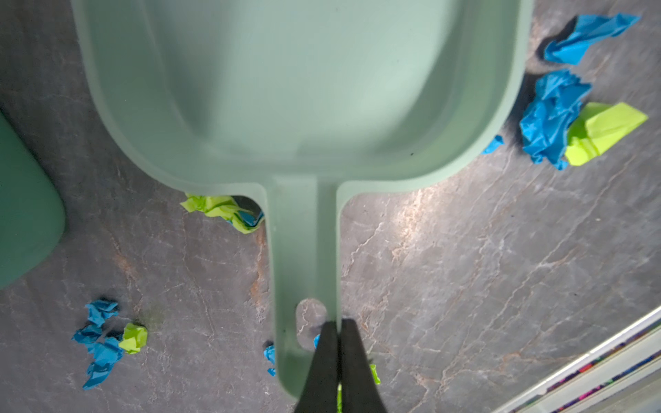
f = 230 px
**What is the lateral distance, with direction, from the gripper tips to the pale mint-green plastic dustpan at (292, 104)? Answer in cm.**
left by 1.8 cm

**Looking down the gripper's axis, how far ahead of the tips is the pale mint-green plastic dustpan at (292, 104)?
(A) 5.4 cm (B) 8.7 cm**
A

**Find the gripper-frame vertical offset from the pointing axis to the pale mint-green plastic dustpan at (292, 104).
(A) down by 7.8 cm (B) up by 7.8 cm**
B

